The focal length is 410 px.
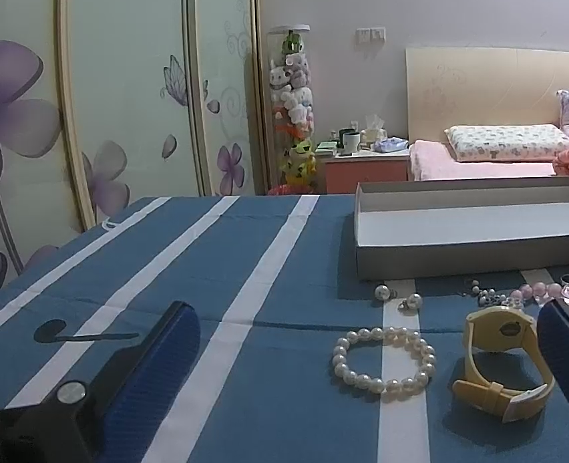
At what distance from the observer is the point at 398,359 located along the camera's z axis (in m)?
0.264

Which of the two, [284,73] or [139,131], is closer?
[139,131]

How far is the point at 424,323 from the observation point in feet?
0.969

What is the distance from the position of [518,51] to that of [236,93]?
1.607 metres

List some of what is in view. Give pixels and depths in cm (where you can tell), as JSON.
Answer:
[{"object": "shallow grey tray", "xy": [504, 256], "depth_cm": 33.3}, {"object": "white pearl bracelet", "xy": [383, 362]}, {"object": "pink bead bracelet", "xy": [561, 296]}, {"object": "yellow watch", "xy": [501, 360], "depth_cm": 23.9}]

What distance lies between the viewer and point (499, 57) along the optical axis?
192.8 cm

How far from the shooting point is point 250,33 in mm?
2208

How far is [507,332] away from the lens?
0.763 feet

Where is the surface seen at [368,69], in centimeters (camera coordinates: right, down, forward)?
(46.3, -93.2, 220.3)

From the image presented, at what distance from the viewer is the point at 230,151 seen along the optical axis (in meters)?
2.015

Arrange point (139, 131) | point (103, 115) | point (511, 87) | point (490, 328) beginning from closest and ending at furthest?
point (490, 328) < point (103, 115) < point (139, 131) < point (511, 87)

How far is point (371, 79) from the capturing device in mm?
2218

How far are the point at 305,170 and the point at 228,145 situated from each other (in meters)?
0.497

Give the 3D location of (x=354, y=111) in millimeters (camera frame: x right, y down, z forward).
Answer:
(402, -700, 2308)

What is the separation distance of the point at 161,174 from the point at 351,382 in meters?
1.331

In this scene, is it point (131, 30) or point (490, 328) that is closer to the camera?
point (490, 328)

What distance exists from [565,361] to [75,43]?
3.863 feet

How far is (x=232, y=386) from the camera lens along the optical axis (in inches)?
10.24
